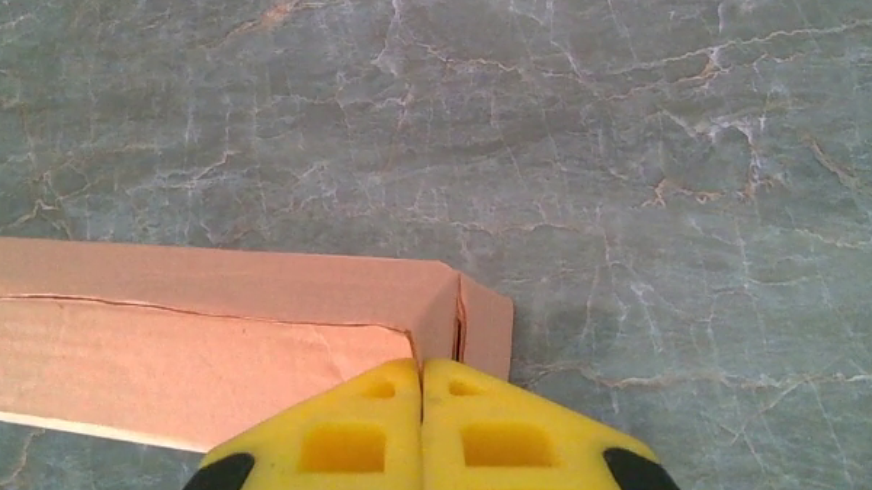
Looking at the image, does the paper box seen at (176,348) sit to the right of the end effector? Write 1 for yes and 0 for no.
0
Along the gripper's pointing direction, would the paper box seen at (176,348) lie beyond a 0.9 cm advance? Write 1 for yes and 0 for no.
1
